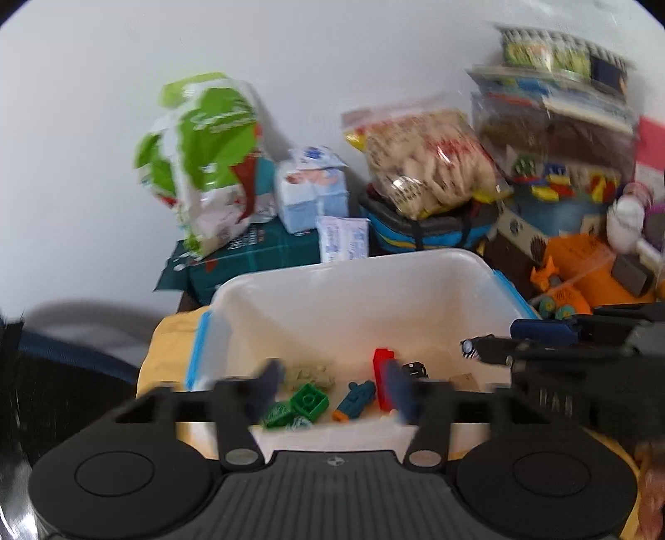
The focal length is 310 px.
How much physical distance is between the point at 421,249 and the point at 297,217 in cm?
20.4

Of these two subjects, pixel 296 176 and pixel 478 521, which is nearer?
pixel 478 521

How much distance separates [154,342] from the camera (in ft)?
1.411

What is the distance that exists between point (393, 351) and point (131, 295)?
0.665 metres

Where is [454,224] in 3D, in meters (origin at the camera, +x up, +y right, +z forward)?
(0.108, 0.193, 0.453)

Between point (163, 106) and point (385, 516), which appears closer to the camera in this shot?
point (385, 516)

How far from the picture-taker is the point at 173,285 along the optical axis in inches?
18.60

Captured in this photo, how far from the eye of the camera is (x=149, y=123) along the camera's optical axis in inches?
17.89

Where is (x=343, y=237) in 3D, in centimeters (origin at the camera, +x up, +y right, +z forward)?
(8.3, 1.6, 45.8)

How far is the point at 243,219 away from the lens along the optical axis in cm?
48.1

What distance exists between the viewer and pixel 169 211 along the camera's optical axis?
57.7 cm

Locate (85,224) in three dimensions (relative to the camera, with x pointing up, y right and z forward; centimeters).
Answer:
(15.9, -56.8, 53.1)

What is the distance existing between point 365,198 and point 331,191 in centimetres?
8.4

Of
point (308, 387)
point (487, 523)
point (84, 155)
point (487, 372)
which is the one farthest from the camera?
point (84, 155)

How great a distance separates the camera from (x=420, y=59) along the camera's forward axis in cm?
48.0

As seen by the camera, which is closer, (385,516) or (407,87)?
(385,516)

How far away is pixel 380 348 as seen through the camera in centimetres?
36.6

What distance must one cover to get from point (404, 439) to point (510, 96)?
56.5 centimetres

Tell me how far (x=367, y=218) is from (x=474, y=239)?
0.588 feet

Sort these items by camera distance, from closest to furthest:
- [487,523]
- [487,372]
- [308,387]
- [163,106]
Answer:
[487,523]
[487,372]
[308,387]
[163,106]

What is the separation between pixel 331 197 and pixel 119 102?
473mm

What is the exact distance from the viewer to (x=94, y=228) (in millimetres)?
544

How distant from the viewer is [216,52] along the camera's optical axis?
1.336ft
